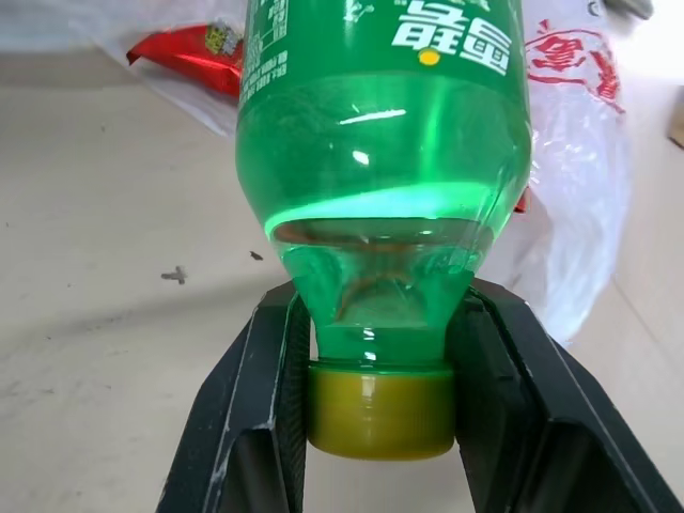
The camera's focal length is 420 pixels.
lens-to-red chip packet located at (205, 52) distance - 18.6 centimetres
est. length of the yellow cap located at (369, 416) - 2.5 centimetres
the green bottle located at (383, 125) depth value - 6.6 centimetres
